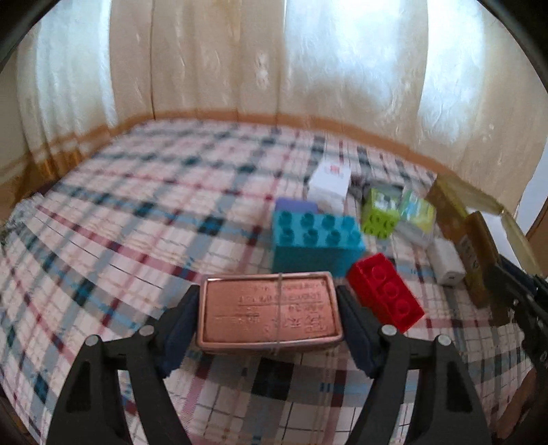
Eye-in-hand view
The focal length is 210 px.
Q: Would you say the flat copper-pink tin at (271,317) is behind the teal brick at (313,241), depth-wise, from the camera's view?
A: Nope.
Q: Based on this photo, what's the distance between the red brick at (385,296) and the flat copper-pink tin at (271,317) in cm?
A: 8.0
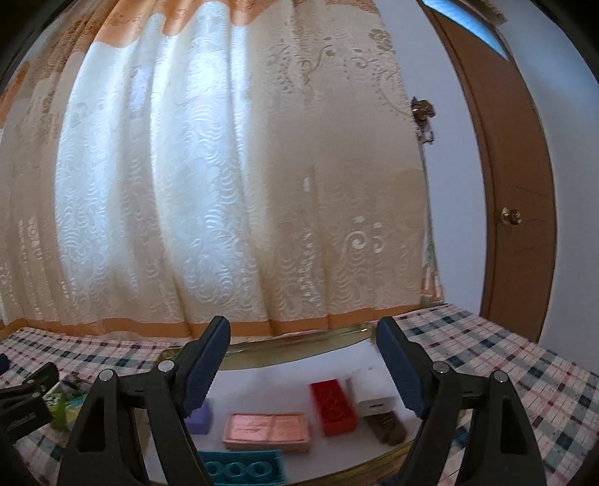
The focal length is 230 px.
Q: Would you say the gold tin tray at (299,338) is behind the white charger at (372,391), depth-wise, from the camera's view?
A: Yep.
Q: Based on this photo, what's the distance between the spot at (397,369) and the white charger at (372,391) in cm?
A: 12.3
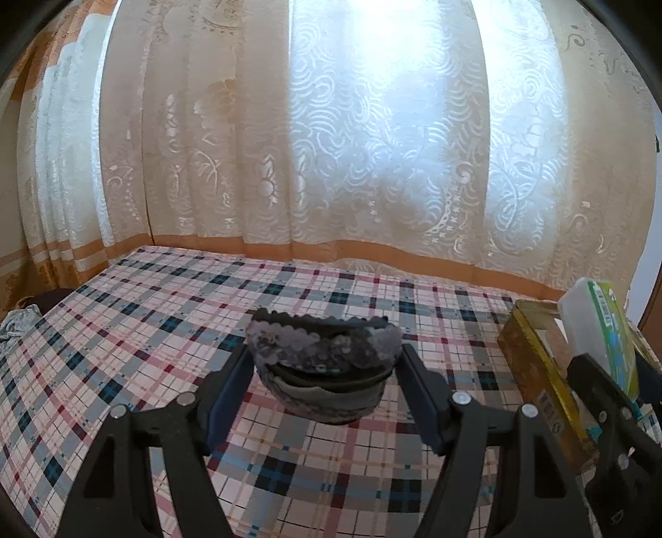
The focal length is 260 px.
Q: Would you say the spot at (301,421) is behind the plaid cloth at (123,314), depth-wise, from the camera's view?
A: Nope.
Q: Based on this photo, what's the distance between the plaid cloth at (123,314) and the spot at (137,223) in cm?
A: 26.6
